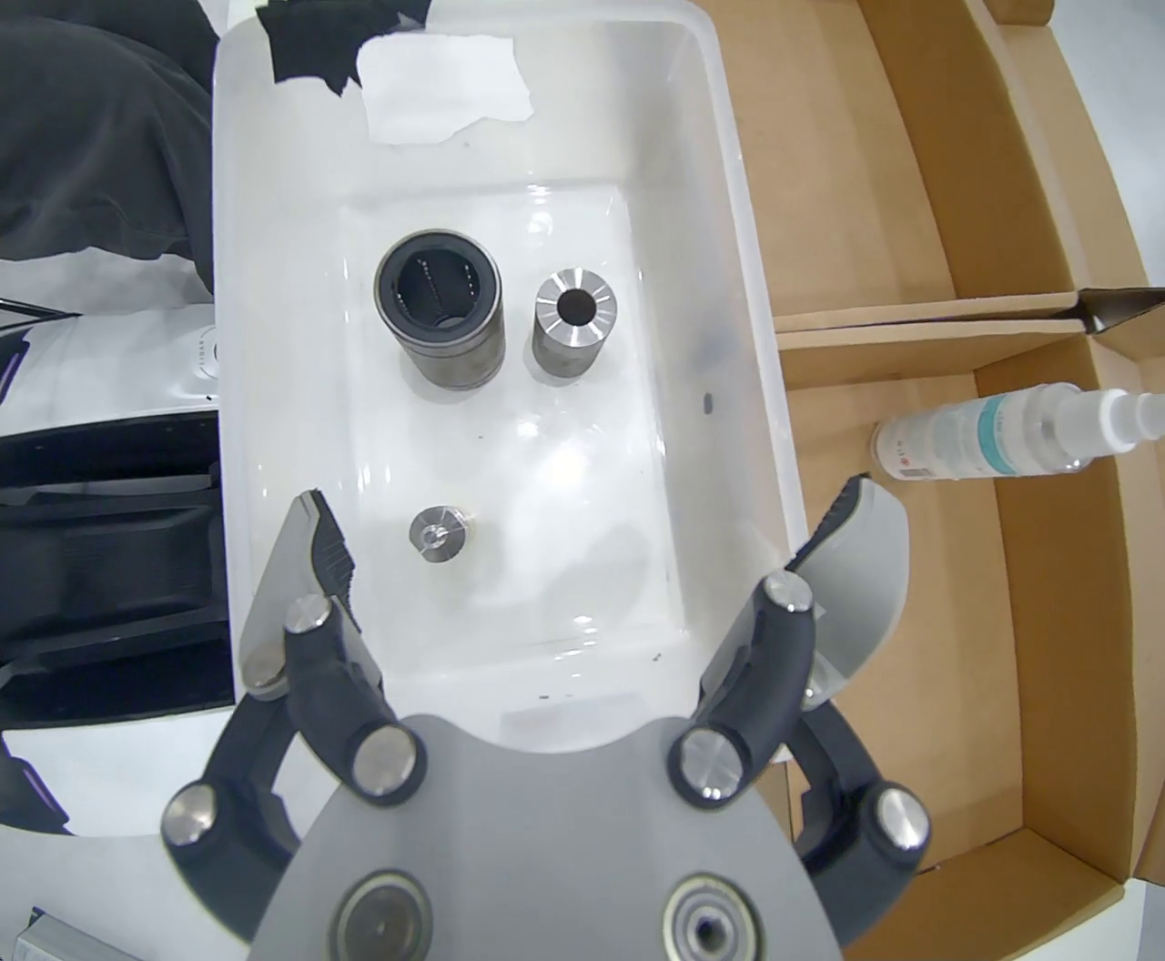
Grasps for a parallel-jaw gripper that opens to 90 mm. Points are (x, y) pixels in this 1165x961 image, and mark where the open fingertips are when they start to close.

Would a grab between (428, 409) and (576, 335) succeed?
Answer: No

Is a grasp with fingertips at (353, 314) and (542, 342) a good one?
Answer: Yes

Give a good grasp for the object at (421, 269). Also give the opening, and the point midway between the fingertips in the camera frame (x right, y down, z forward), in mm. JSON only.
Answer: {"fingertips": [[377, 345], [522, 288]], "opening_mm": 73, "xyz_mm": [-57, -69, 205]}

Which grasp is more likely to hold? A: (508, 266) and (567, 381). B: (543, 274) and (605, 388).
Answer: B

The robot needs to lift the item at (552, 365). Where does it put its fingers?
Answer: [[569, 407], [573, 260]]

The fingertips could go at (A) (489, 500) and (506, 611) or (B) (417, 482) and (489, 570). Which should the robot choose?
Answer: B

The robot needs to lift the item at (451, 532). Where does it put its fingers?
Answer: [[435, 485], [466, 572]]

